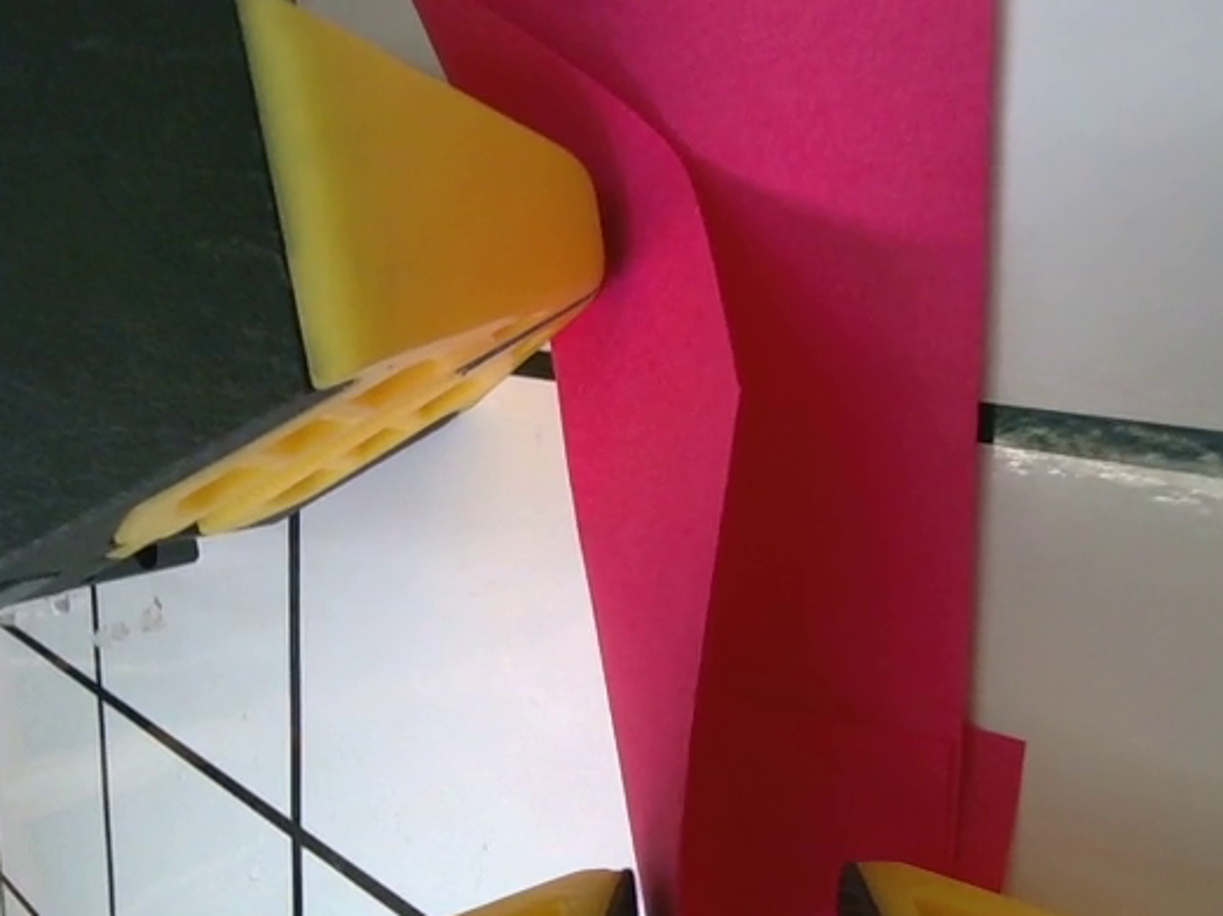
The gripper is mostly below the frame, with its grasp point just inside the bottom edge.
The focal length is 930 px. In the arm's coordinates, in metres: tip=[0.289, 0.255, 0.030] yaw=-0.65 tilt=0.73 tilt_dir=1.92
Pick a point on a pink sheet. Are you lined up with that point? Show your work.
Pink sheet: at (769, 376)
Where the gripper would land if it went straight down: (828, 857)
Offset right in the picture ≈ -0.008 m
Offset up in the picture ≈ 0.055 m
Picture right, in the arm's axes = (cos(yaw), sin(yaw)) = (cos(-0.65), sin(-0.65)) = (0.796, -0.605)
Picture up, in the arm's axes = (-sin(yaw), cos(yaw)) = (0.605, 0.796)
Move = offset right × picture right + offset up × picture up = -0.008 × (0.796, -0.605) + 0.055 × (0.605, 0.796) = (0.027, 0.049) m
Target = tip + move = (0.289, 0.255) + (0.027, 0.049) = (0.316, 0.304) m
Length of the move = √(0.027² + 0.049²) = 0.056 m
Lined up (within 0.02 m)? 0.056 ≥ 0.02, so no
